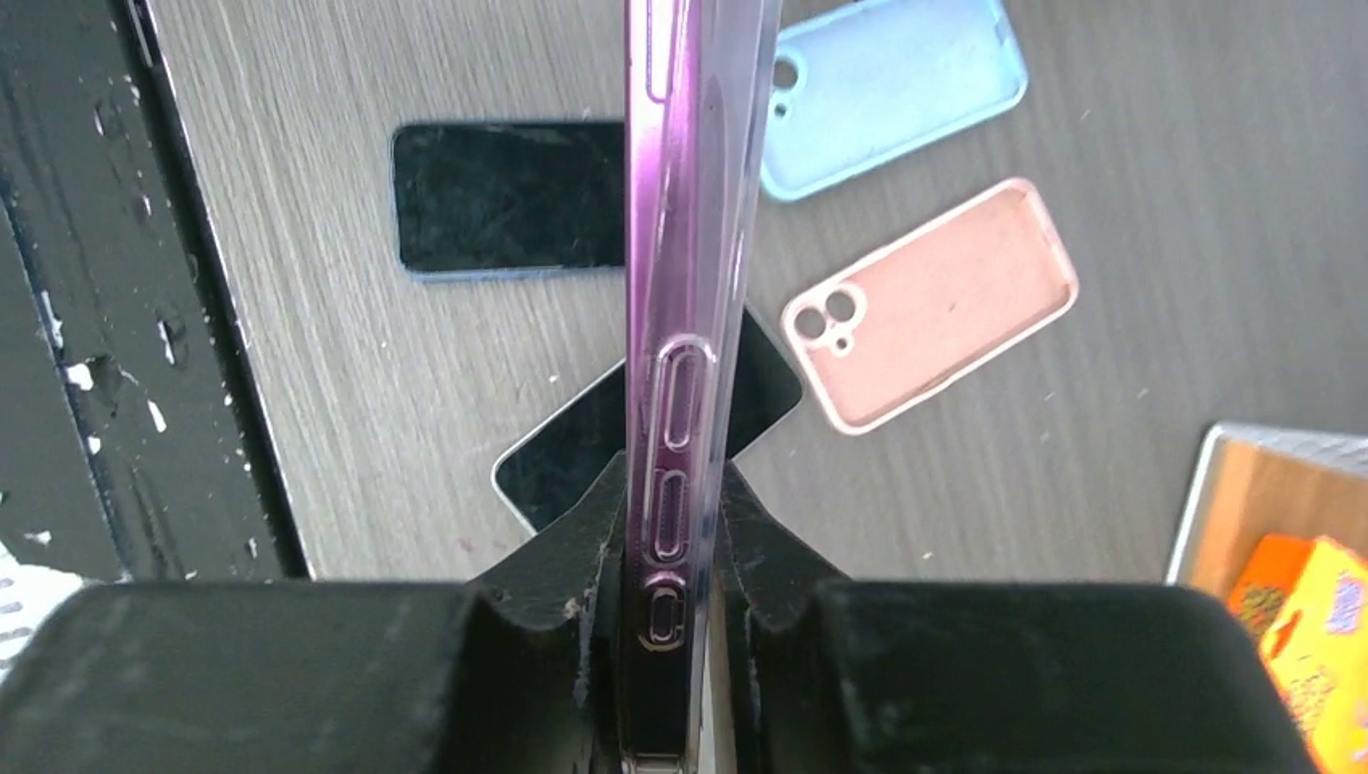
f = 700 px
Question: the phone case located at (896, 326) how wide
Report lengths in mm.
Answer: Just about 76mm.

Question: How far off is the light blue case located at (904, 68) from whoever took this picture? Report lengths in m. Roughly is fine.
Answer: The camera is 0.35m from the light blue case located at (904, 68).

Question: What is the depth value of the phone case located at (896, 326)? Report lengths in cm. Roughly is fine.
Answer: About 35cm from the camera.

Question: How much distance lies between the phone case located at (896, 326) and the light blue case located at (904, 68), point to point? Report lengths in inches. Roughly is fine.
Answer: roughly 5in

